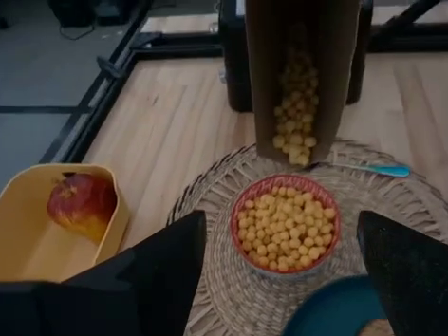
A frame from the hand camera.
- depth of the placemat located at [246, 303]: 34 centimeters
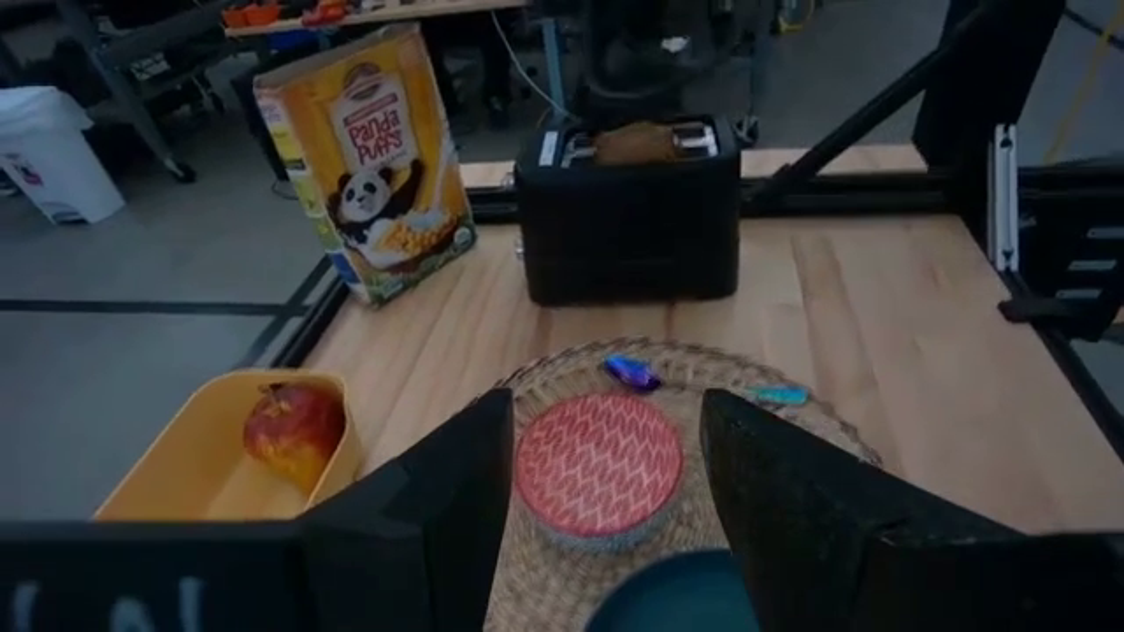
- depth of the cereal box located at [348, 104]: 55 centimeters
